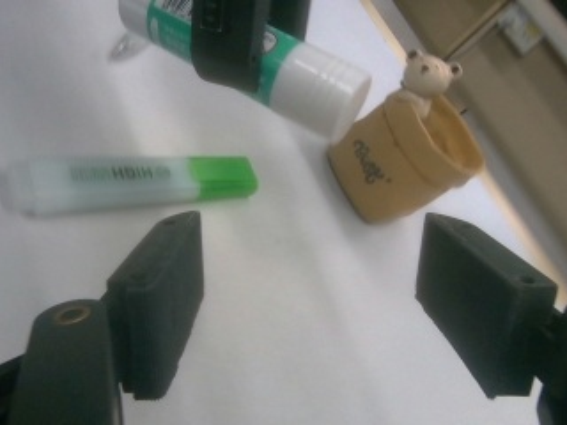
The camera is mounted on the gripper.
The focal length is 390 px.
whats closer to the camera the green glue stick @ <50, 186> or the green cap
green glue stick
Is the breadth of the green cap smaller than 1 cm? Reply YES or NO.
NO.
